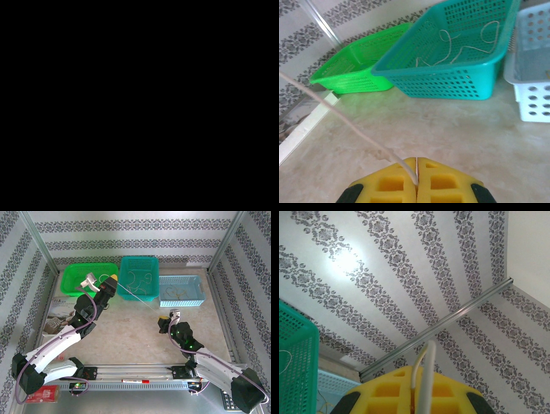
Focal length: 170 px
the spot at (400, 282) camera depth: 0.639 m.
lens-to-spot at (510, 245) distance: 0.726 m.
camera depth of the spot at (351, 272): 0.535 m.
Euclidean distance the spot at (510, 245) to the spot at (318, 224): 0.741 m.
